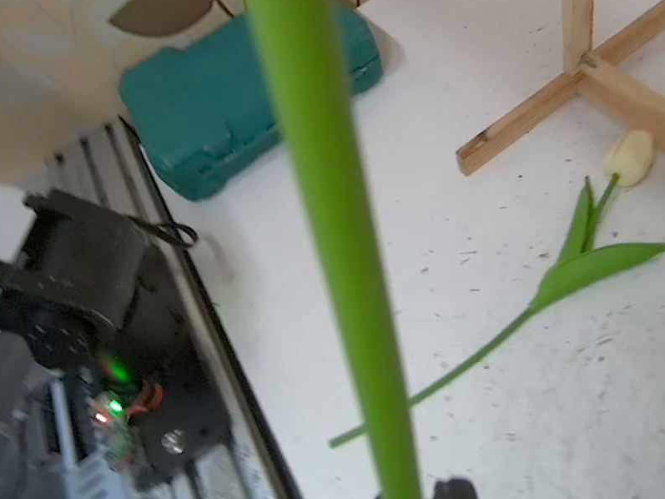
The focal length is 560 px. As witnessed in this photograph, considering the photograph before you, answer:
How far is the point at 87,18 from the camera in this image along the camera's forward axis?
604mm

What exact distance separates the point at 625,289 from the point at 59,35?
0.581 meters

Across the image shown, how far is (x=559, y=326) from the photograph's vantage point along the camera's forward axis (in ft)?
1.242

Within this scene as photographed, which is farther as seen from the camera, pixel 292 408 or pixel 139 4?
pixel 139 4

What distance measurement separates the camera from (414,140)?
520 mm

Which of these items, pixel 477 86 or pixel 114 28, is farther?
pixel 114 28

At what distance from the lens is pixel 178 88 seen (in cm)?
59.8

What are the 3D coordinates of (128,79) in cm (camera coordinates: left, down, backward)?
(21.6, -17.5, -63.8)

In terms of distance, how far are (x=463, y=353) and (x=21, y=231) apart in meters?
0.298

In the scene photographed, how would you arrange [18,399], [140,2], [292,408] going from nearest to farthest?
[292,408] < [18,399] < [140,2]

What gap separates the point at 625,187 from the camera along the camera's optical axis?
410 millimetres

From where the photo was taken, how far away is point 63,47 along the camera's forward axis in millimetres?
613

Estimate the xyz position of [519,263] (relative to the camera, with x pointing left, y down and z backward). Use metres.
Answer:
(-0.146, 0.009, -0.415)

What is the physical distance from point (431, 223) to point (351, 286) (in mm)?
422

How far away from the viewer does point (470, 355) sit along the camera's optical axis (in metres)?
0.393

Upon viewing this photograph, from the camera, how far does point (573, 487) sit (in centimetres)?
32.7

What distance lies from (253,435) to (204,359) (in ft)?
0.241

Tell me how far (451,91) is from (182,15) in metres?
0.317

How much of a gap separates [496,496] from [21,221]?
1.110 ft

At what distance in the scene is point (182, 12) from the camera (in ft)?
2.089

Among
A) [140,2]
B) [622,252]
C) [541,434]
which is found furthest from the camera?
[140,2]

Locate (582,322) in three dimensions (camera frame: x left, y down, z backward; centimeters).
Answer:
(-17.6, 4.7, -37.3)

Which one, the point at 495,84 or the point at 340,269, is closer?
the point at 340,269
